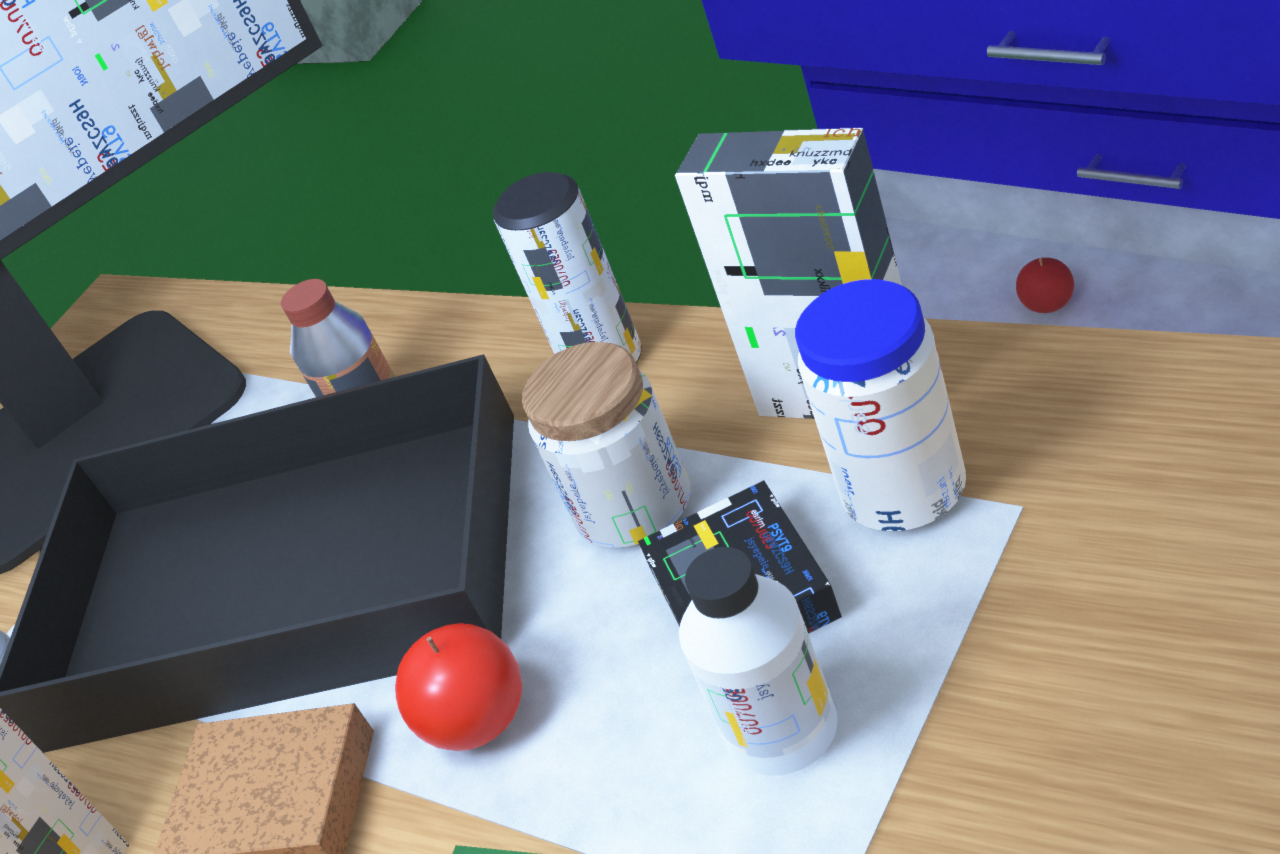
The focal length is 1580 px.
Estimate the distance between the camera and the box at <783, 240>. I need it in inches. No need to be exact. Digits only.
32
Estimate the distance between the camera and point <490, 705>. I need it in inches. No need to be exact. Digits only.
31
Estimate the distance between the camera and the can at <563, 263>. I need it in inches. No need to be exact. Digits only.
36
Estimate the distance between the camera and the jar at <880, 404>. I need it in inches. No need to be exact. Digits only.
30
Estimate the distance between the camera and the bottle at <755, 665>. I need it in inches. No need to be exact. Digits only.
27
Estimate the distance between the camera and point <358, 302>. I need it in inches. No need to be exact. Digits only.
45
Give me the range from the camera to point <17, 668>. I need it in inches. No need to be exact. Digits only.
35
